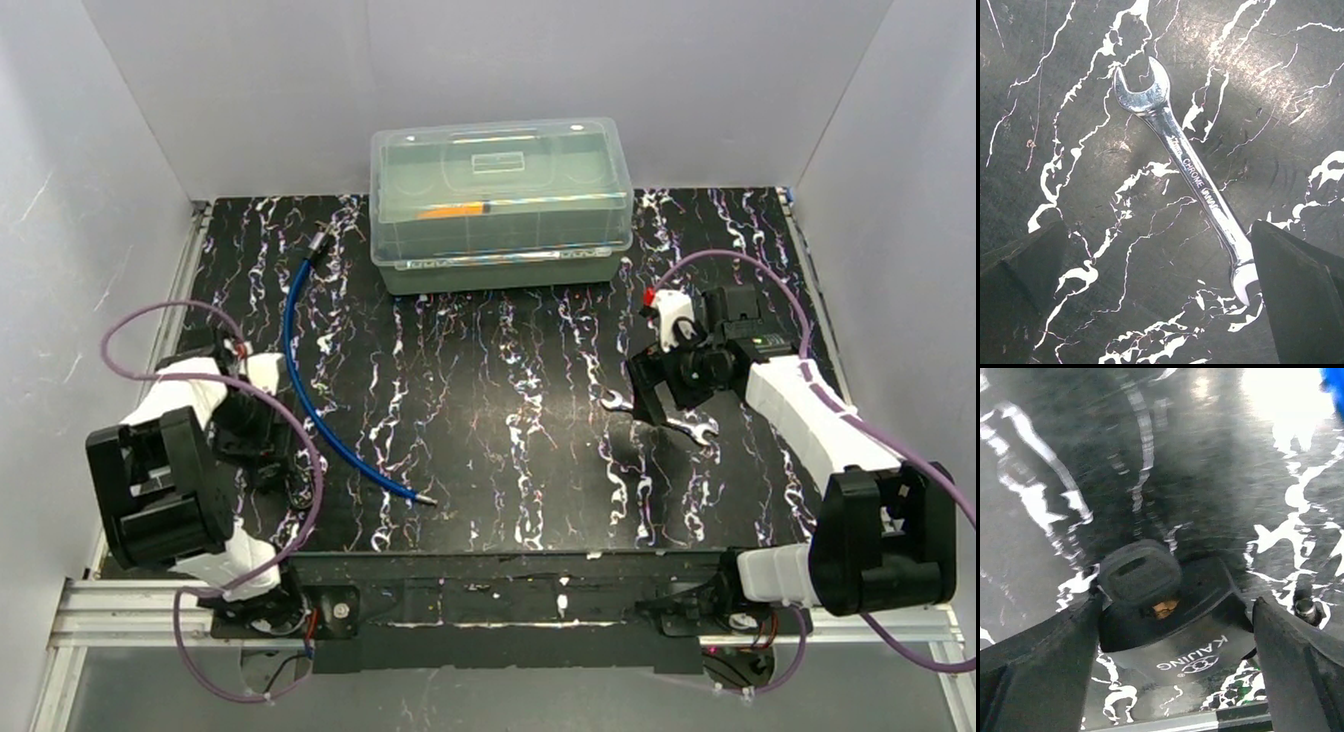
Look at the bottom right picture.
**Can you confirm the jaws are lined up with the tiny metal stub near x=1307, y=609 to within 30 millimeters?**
no

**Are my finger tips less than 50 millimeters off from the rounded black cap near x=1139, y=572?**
yes

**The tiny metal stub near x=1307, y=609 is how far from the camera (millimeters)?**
In this image, the depth of the tiny metal stub near x=1307, y=609 is roughly 163 millimeters.

